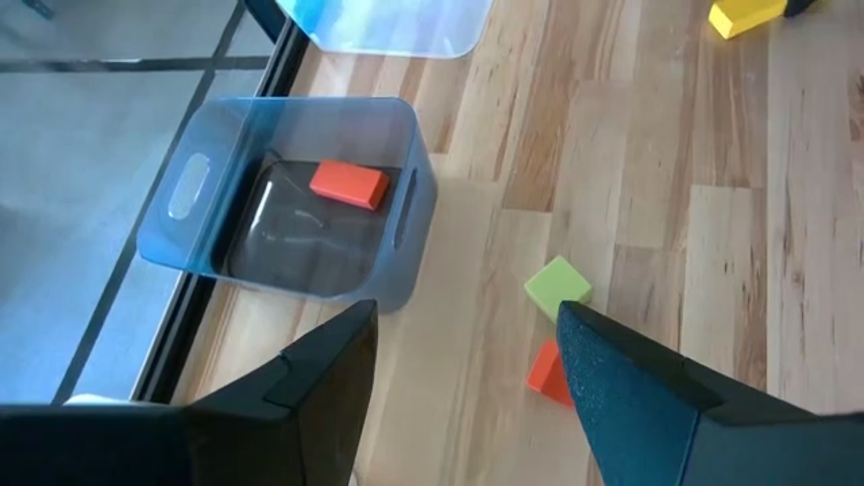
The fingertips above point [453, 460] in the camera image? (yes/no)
Yes.
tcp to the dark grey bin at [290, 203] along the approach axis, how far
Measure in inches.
Roughly 11.1 in.
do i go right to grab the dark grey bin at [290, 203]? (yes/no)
no
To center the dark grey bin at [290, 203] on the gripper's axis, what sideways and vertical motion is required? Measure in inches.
Left: 5.5 in, down: 1.6 in.
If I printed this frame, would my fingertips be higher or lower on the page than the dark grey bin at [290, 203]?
Lower.
